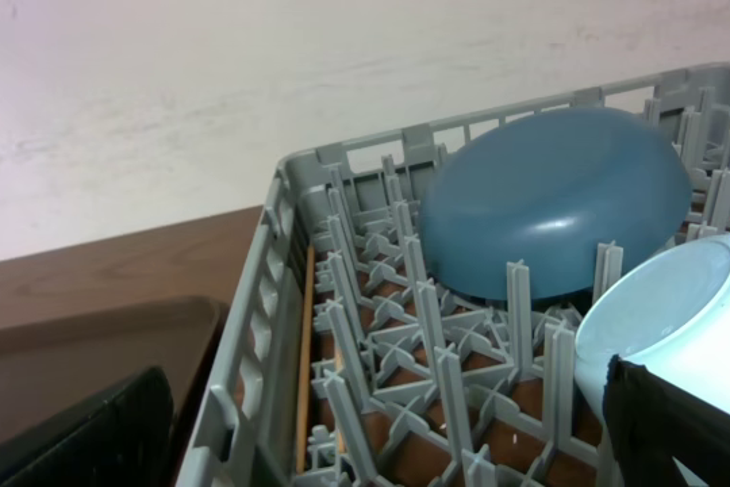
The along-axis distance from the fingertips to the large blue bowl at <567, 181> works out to 19.6 cm.
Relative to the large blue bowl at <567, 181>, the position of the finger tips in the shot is lower.
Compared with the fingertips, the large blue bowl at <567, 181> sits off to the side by 11.8 cm right.
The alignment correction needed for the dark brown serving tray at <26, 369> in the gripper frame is 32.3 cm left and 19.9 cm down.
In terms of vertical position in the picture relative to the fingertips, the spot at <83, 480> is further down.
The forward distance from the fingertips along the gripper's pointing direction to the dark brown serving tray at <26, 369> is 23.7 cm.
